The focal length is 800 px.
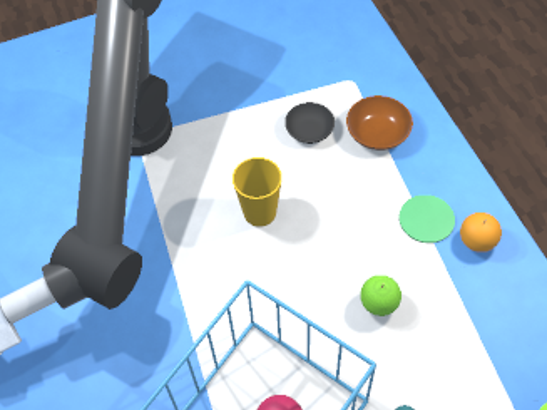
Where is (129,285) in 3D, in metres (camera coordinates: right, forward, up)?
(-0.216, 1.197, -0.120)

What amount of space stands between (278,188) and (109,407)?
422mm

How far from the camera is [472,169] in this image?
1.401 metres

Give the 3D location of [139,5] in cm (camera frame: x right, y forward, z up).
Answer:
(-20.1, 119.6, 30.0)

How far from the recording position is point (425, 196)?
137.0 centimetres

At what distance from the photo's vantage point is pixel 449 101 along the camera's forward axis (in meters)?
2.273

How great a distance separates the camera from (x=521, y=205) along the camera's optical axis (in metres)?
2.085

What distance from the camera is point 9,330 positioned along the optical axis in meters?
1.158

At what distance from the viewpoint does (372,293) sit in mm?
1221

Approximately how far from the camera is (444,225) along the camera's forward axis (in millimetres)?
1339

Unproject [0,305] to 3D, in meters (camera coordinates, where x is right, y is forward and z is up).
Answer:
(-0.394, 1.152, -0.145)

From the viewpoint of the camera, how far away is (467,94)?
2.284 metres

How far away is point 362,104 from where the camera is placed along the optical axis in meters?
1.450
